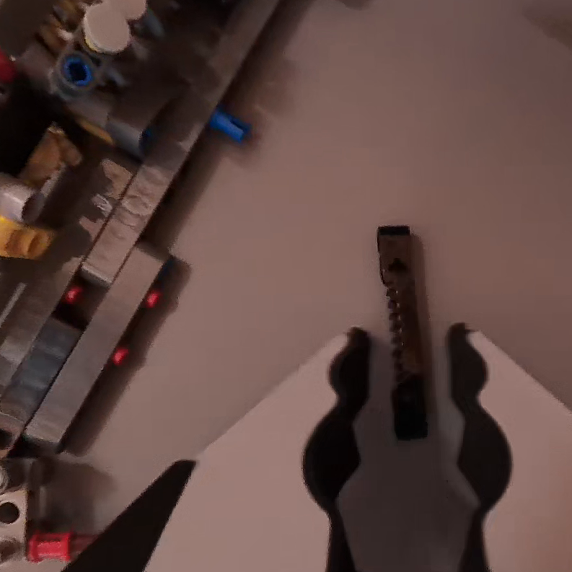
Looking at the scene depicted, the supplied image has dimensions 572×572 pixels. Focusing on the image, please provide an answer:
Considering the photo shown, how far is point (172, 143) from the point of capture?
16.1cm

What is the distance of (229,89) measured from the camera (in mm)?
165

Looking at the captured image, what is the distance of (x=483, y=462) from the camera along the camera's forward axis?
94 millimetres

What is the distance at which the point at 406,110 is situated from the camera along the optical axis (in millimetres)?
168

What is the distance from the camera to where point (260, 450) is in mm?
97

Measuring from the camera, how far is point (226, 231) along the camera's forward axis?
16.3 cm

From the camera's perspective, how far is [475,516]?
134 mm

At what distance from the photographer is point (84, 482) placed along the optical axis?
0.495ft

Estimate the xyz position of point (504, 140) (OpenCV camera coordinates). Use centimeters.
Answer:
(6.2, -4.0, 16.4)

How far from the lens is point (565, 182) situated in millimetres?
159
